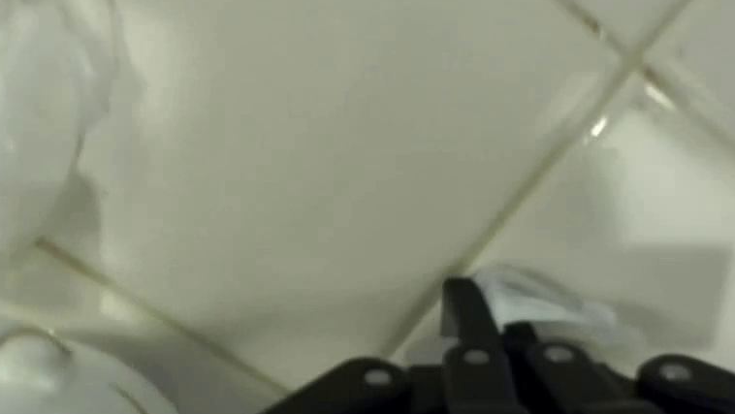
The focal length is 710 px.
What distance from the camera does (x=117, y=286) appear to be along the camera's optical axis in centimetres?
16.9

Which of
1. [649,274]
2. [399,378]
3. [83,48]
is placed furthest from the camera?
[649,274]

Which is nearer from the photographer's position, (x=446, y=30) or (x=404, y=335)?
(x=446, y=30)

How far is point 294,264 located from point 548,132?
65 millimetres

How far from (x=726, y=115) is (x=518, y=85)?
1.82 inches

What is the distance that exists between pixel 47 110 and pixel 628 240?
0.132 metres

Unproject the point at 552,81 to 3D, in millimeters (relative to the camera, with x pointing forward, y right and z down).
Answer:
(154, 39, -27)

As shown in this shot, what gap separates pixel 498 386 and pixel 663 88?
3.11 inches

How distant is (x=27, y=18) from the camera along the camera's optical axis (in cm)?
14.4

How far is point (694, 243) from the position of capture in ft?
0.548

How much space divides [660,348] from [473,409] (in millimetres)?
94

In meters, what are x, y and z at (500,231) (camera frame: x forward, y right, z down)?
(0.165, 0.031, 0.006)

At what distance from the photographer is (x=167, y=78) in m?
0.152

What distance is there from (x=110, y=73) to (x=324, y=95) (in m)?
0.046

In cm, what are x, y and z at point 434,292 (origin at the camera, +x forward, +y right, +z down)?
(17.0, 1.6, 2.1)

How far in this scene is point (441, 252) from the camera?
0.167m

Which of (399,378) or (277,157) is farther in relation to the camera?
(277,157)

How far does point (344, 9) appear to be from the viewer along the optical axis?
14.8 centimetres

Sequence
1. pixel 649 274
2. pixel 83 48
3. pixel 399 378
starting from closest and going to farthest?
pixel 399 378 → pixel 83 48 → pixel 649 274

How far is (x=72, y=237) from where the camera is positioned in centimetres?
16.4

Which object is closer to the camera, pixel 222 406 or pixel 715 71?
pixel 715 71

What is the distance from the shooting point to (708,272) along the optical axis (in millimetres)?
169

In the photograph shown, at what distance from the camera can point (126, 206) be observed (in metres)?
0.162
